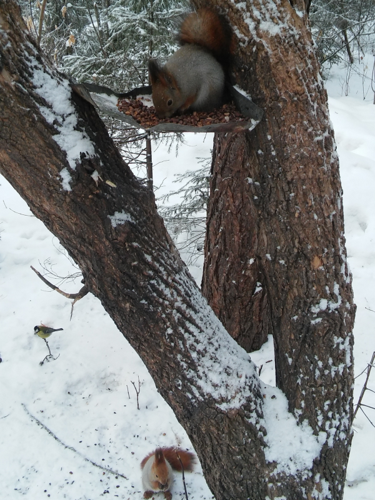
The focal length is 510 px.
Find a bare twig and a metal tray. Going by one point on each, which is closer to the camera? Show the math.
Bare twig: at (70, 447), depth ~ 158.6 cm
Metal tray: at (112, 109), depth ~ 86.3 cm
Depths: 86.3 < 158.6
Answer: metal tray
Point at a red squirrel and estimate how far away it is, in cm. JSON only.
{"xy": [193, 66], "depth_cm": 97.8}
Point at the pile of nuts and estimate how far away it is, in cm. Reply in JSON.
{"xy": [187, 119], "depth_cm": 93.0}
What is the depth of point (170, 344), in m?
0.977
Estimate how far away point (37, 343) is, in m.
2.032
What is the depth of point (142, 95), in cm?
102.1
